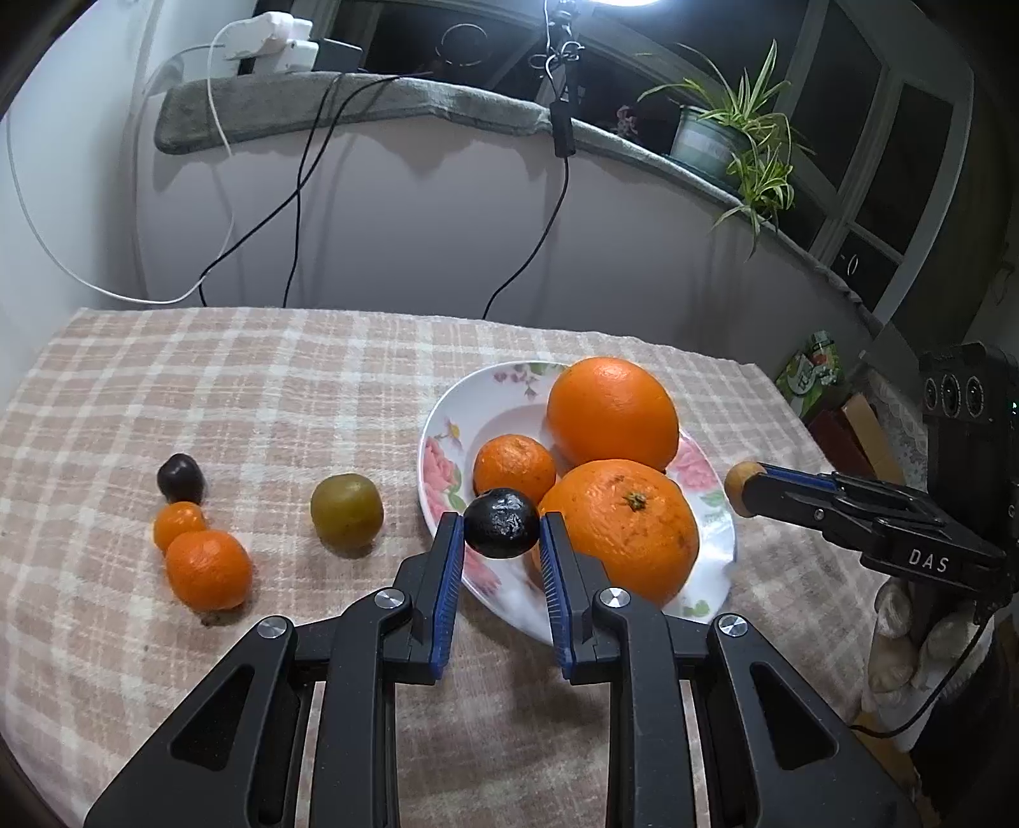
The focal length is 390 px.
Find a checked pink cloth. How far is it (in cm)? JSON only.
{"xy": [255, 383], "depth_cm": 20.6}
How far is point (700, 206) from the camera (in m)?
0.429
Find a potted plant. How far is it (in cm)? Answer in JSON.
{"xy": [732, 134], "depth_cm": 38.0}
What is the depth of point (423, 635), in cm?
7.1
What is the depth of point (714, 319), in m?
0.594
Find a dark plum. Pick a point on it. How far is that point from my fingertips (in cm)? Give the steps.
Where the fingertips would meet: at (502, 523), depth: about 13.1 cm
Dark plum: at (501, 524), depth: about 11.7 cm
Ahead = object depth - fingertip depth = 11.7 - 13.1 = -1.4 cm
Right of the fingertips: about 0.0 cm
Down from the fingertips: about -0.3 cm
Straight-line distance = sqrt(ahead^2 + right^2 + down^2) = sqrt((-1.4)^2 + 0.0^2 + (-0.3)^2) = 1.4 cm
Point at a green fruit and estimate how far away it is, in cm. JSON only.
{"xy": [345, 520], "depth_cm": 14.6}
